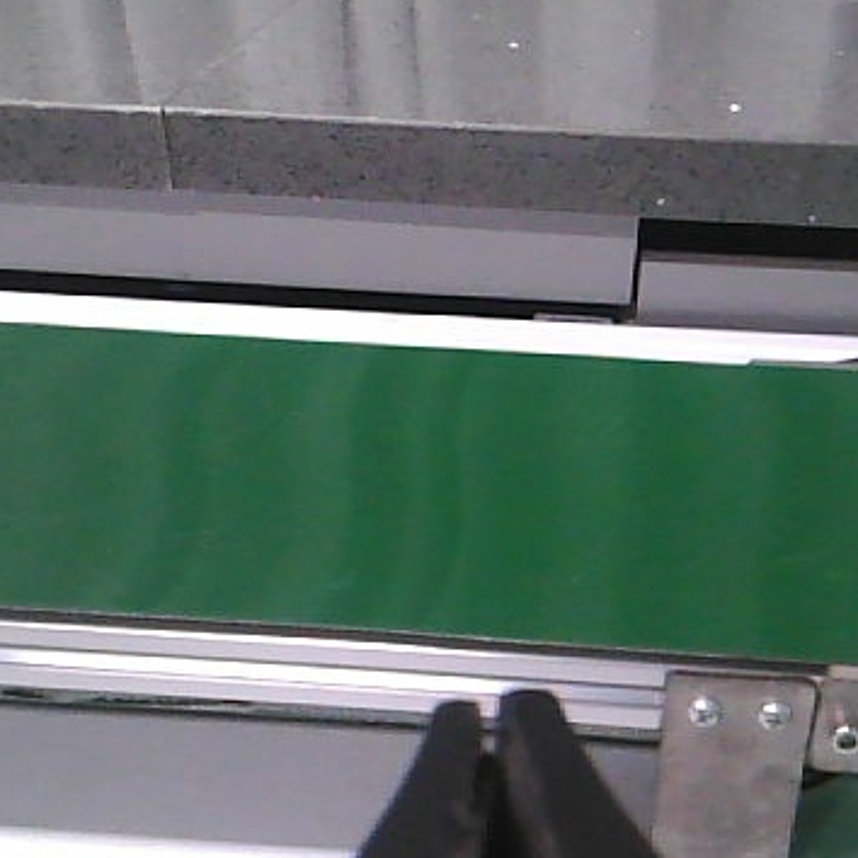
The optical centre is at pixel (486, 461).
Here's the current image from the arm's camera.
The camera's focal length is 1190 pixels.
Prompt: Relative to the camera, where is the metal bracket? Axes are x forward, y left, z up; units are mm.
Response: (275, -57, -62)

